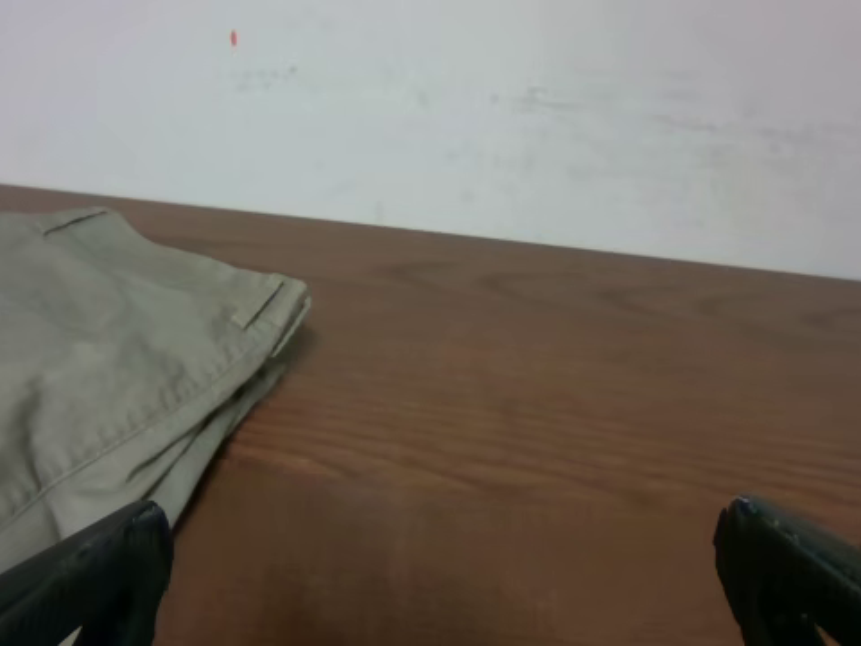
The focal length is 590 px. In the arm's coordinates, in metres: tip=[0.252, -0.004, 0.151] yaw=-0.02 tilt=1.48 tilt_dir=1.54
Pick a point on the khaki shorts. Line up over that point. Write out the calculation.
Khaki shorts: at (29, 395)
Going straight down, the gripper lands: below the image
Offset right in the image ≈ -0.174 m
Offset up in the image ≈ 0.140 m
Image right, in the arm's axes = (cos(yaw), sin(yaw)) = (cos(-0.02), sin(-0.02)) = (1.000, -0.020)
Image up, in the arm's axes = (-sin(yaw), cos(yaw)) = (0.020, 1.000)
Move = offset right × image right + offset up × image up = -0.174 × (1.000, -0.020) + 0.140 × (0.020, 1.000) = (-0.171, 0.143) m
New position = tip + move = (0.252, -0.004) + (-0.171, 0.143) = (0.081, 0.139) m
Distance to move = √((-0.171)² + 0.143²) = 0.223 m
Lined up before the move (within 0.02 m)? 0.223 ≥ 0.02, so no
